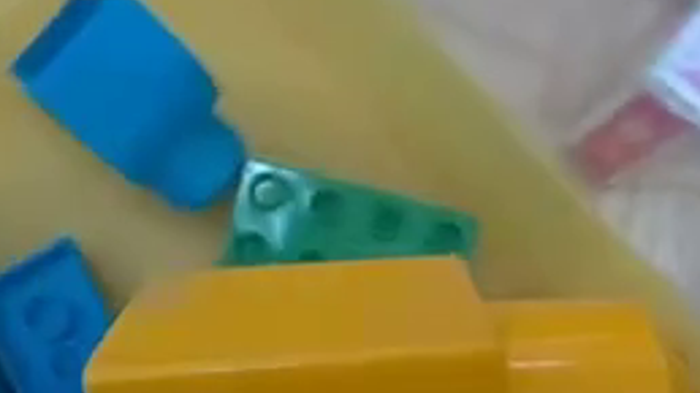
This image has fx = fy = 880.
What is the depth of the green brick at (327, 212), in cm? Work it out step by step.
Actual size ≈ 6.0 cm
Edge pixels: (234, 212), (462, 212)
Apparent size = 462 - 234 = 228 px
Depth = focal length · actual size / apparent size = 880 · 6.0 / 228 = 23.2 cm
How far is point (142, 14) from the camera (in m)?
0.196
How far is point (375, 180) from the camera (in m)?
0.254
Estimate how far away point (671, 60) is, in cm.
18.5
